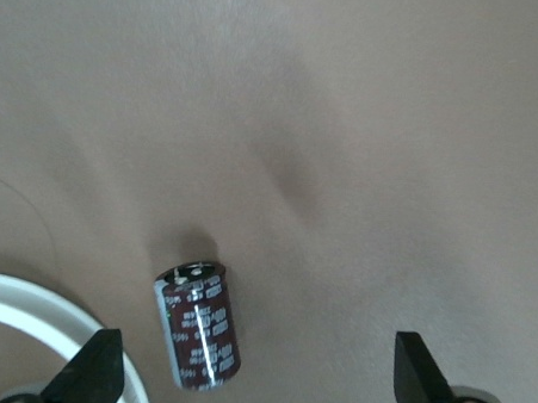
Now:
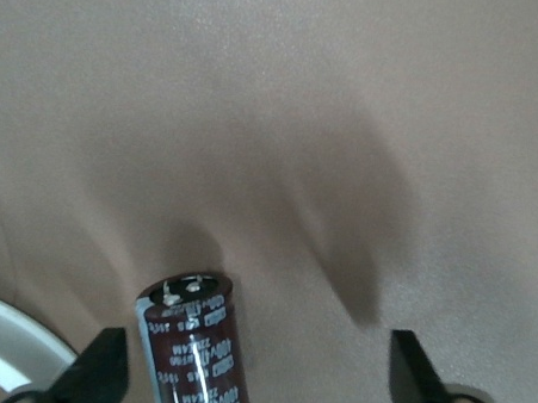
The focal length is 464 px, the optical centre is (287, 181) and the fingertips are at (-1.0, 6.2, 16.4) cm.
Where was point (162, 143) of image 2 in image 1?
[171, 162]
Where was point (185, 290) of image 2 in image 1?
[190, 274]
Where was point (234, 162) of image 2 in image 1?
[227, 173]
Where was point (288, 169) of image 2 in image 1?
[267, 180]
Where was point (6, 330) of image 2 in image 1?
[53, 309]
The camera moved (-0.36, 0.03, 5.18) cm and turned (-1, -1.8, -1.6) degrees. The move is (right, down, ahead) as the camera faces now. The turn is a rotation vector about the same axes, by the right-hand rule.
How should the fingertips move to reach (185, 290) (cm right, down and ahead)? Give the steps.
Match in image 1: (190, 274)
Lens distortion: small
Without the rotation = (190, 274) rotated by (1, 1.8, 1.6) degrees = (203, 263)
Shift in y = 263 − 290 = -27 px
Pixels from centre = 263 − 181 = 82 px
Depth = (focal length × move down − pixels from centre × move ahead) ÷ shift = (464 × 0.03 − 82 × 5.18) ÷ (-27) = (13.92 − 424.76) ÷ (-27) = -410.84 ÷ (-27) = 15.2 cm
Right of the camera = (x − centre x) × depth ÷ focal length = (185 − 287) × 15.2 ÷ 464 = -3.3 cm
Down from the camera = (y − centre y) × depth ÷ focal length = (290 − 181) × 15.2 ÷ 464 = 3.6 cm
Offset = (right, down, depth) − fingertips = (-3.3, 3.6, 15.2) − (-1.0, 6.2, 16.4) = (-2.3, -2.6, -1.2) cm
Would the fingertips close on that exact spot? no
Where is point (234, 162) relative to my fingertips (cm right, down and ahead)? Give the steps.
Match in image 1: (227, 173)
Lens distortion: small
Without the rotation = (227, 173) rotated by (1, 1.8, 1.6) degrees = (242, 163)
Shift in x = 242 − 234 = 8 px, too small to triangulate
Estimated depth ≈ 15.2 cm
Right of the camera = (x − centre x) × depth ÷ focal length = (234 − 287) × 15.2 ÷ 464 = -1.7 cm
Down from the camera = (y − centre y) × depth ÷ focal length = (162 − 181) × 15.2 ÷ 464 = -0.6 cm
Offset = (right, down, depth) − fingertips = (-1.7, -0.6, 15.2) − (-1.0, 6.2, 16.4) = (-0.7, -6.8, -1.2) cm
Would the fingertips close on that exact spot? no
